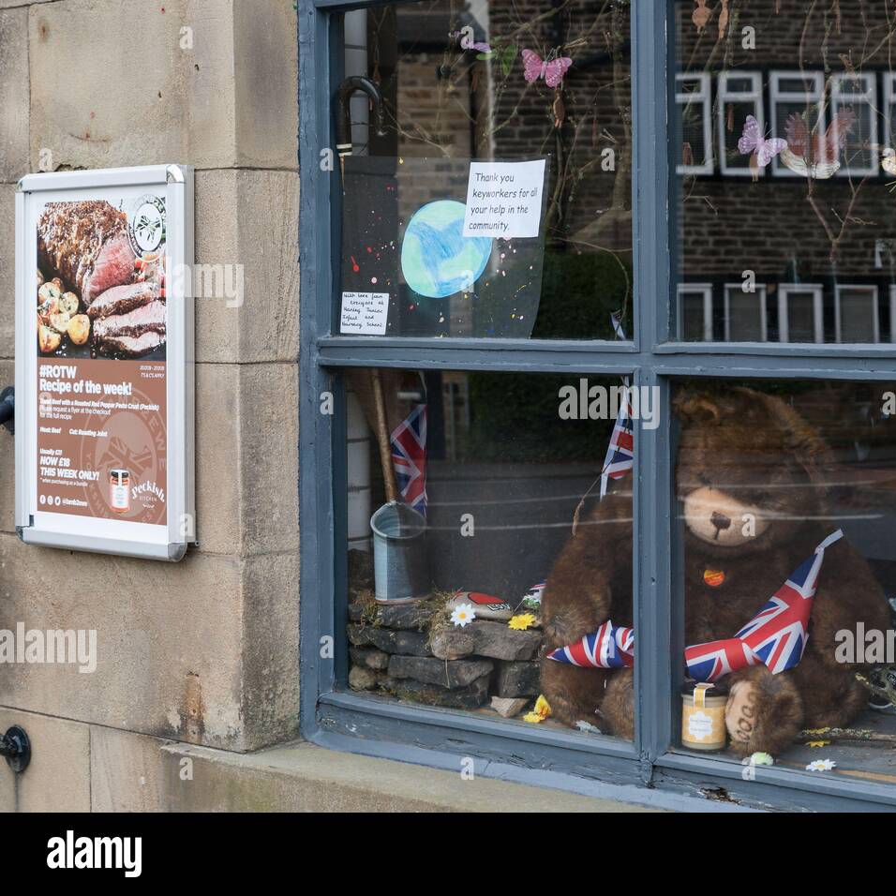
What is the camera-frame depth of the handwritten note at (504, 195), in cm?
467.2
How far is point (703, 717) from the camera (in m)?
4.258
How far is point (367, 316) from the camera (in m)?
4.891
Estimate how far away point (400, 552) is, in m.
5.000
